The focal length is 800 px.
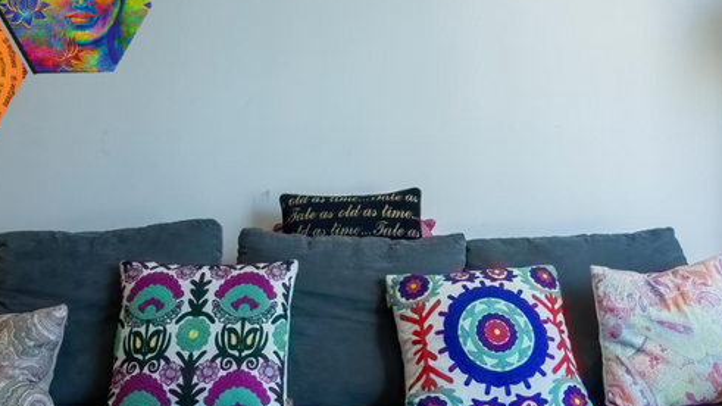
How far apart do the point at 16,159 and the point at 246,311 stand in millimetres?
1227

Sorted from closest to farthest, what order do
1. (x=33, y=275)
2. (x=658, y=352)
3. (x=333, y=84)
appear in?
1. (x=658, y=352)
2. (x=33, y=275)
3. (x=333, y=84)

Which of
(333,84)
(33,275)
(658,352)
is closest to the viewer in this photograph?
(658,352)

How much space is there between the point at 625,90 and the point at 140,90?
1.62 metres

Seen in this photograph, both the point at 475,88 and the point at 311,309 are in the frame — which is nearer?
the point at 311,309

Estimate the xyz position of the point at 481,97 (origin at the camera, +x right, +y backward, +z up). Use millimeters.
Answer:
(409, -2673, 351)

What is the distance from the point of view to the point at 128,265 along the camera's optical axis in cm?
218

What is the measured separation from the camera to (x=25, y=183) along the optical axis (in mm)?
2811

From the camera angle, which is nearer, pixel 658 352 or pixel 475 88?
pixel 658 352

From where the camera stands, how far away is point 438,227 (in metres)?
2.67

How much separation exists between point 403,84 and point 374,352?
976 millimetres

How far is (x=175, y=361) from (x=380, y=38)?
1290 millimetres

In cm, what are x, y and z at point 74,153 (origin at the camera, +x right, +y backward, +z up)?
(-93, -280, 16)

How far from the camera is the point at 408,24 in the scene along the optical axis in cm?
271

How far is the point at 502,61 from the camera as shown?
2675mm

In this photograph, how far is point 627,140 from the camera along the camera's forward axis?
2622 millimetres

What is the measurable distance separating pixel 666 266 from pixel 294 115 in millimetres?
1296

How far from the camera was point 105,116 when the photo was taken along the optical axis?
9.15ft

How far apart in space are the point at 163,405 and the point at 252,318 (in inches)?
11.3

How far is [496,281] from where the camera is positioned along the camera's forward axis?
2002mm

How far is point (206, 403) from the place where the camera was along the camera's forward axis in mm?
1928

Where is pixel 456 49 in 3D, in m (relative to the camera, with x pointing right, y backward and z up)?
(0.33, -2.69, 0.51)

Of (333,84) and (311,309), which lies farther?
(333,84)
